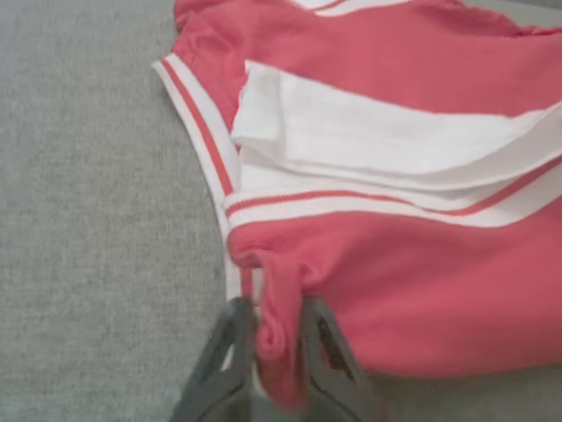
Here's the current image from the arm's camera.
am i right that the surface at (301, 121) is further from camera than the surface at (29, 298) Yes
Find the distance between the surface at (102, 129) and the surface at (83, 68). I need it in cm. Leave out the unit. 4.1
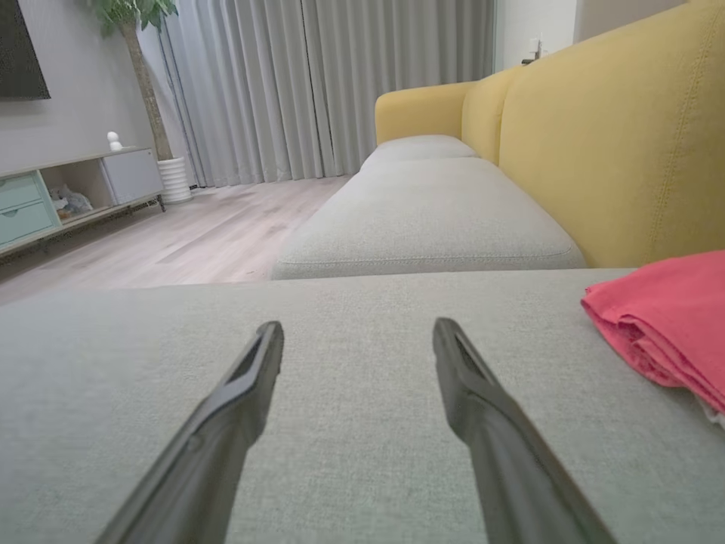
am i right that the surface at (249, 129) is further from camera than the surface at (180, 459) Yes
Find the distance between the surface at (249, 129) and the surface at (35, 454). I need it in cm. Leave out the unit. 399.8
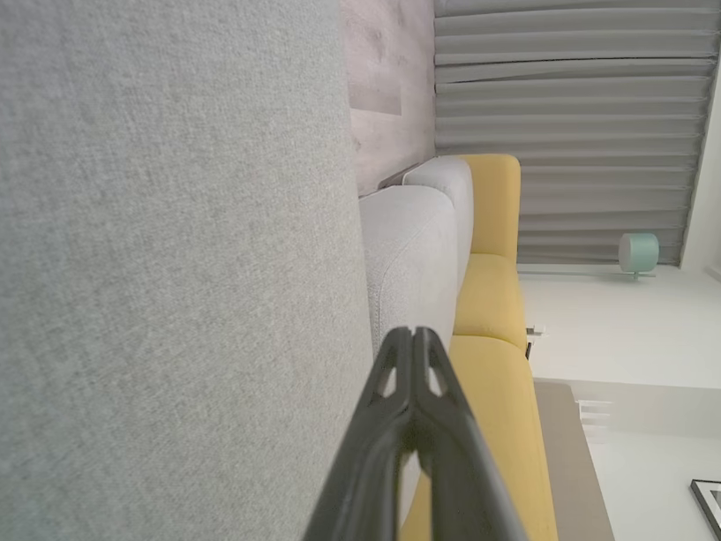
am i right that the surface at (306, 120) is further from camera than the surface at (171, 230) Yes
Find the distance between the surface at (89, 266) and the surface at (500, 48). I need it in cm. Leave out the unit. 378.4
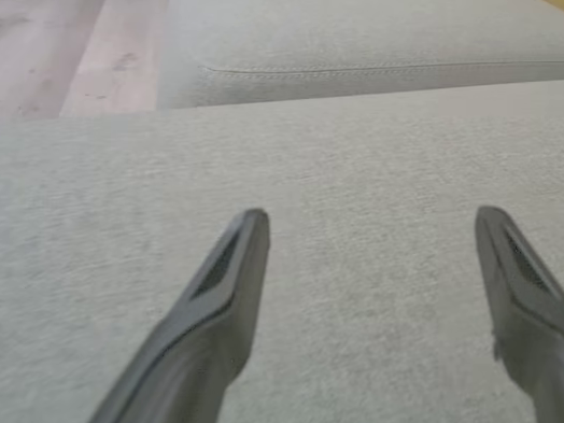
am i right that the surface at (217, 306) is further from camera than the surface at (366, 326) No
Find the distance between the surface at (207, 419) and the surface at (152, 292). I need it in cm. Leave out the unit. 11.6
